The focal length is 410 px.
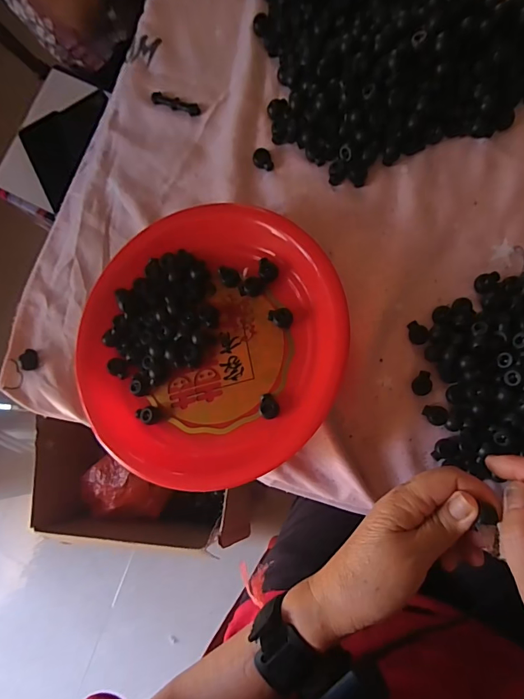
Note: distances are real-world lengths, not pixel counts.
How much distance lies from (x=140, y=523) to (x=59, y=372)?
1.637ft

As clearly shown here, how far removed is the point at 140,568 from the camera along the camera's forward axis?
0.86 m

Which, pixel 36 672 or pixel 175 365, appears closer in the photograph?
pixel 175 365

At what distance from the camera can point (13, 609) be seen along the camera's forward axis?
89.3 cm

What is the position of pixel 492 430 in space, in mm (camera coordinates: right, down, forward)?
(202, 71, 333)

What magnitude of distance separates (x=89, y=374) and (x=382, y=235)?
1.036 ft

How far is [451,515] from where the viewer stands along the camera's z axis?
24.1 centimetres

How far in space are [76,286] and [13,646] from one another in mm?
913

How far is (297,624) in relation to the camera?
0.809 ft

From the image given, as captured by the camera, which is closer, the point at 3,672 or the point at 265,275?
the point at 265,275

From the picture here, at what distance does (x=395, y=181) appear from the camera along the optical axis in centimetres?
41.3

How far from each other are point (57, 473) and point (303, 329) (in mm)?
644

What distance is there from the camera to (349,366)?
0.39m

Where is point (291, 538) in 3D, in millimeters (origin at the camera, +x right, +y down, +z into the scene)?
(35, 218, 445)

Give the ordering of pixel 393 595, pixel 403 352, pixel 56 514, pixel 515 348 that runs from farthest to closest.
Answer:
pixel 56 514 → pixel 403 352 → pixel 515 348 → pixel 393 595

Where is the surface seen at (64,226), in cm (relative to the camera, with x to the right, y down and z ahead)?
(-21.2, -12.9, 48.9)

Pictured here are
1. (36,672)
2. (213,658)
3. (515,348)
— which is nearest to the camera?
(213,658)

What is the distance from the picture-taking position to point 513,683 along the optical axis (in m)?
0.27

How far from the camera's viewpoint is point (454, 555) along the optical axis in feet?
0.84

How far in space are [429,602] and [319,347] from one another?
27.8 centimetres

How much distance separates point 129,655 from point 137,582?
0.501 feet

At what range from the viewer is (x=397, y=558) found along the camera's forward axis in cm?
23.0
